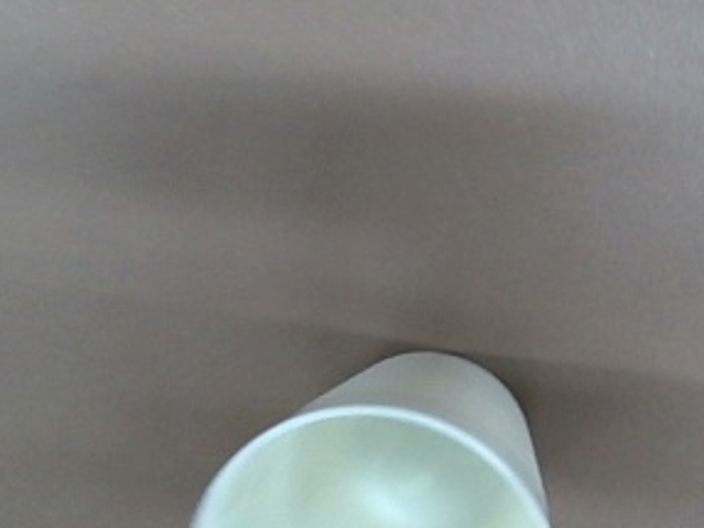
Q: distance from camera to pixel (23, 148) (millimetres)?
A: about 279 millimetres
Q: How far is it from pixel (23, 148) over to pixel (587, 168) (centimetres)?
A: about 15.7 centimetres
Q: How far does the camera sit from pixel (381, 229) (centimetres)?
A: about 25.8 centimetres
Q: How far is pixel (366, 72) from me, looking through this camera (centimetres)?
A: about 25.3 centimetres
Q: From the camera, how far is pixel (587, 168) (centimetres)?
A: about 24.3 centimetres
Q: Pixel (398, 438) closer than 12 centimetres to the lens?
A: no
